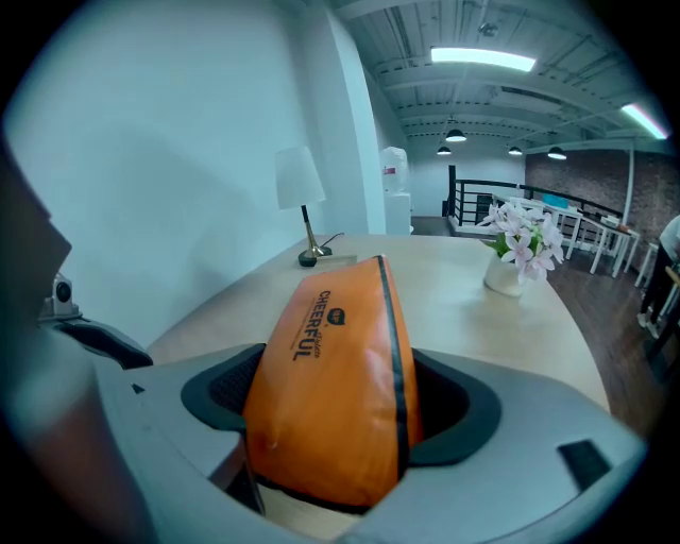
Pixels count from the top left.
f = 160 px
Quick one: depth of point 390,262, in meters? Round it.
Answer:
0.48 meters
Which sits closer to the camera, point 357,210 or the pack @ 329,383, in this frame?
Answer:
The pack @ 329,383
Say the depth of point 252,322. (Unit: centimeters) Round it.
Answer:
34 centimeters
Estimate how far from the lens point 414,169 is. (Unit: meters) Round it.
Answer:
4.28 meters
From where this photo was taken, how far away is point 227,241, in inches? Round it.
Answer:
20 inches
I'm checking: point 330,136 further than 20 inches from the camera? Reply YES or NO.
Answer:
YES
